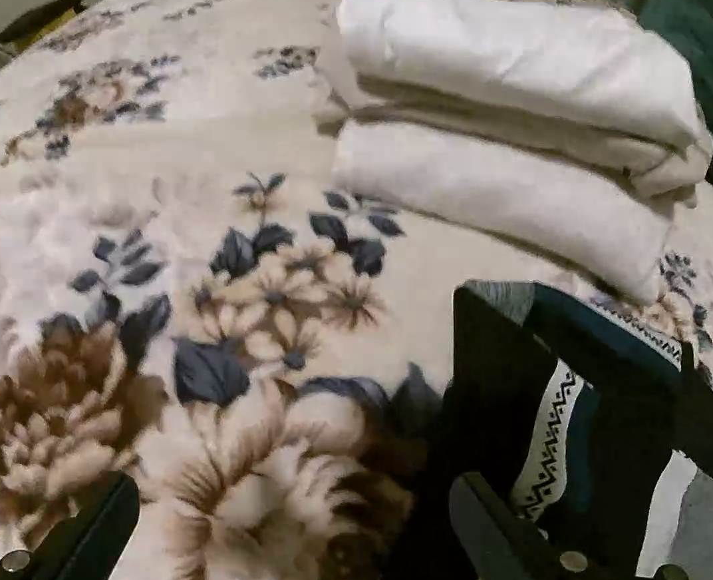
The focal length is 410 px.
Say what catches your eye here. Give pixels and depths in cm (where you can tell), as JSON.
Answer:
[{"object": "floral blanket", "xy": [155, 238], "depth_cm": 23.2}, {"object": "dark knitted garment", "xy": [588, 440]}]

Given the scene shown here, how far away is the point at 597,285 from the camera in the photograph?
23.9cm

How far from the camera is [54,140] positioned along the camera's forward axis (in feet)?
0.98

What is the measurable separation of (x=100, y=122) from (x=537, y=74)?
1.177 feet

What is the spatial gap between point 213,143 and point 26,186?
0.584 feet

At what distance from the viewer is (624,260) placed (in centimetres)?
23.5

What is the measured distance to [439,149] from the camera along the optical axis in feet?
0.81

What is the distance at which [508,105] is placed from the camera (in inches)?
8.62

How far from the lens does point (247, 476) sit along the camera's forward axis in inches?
6.38

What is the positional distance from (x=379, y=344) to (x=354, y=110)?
6.28 inches

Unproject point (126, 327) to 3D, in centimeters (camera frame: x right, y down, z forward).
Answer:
(-12.5, 1.8, 19.7)

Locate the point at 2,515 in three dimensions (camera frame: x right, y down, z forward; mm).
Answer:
(-188, 115, 130)

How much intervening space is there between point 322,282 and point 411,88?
140 mm

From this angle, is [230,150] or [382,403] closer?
[382,403]

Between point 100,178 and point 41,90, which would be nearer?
point 100,178

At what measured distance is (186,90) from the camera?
1.078 feet

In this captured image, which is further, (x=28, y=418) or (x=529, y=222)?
(x=529, y=222)

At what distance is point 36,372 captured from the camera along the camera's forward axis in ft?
0.58
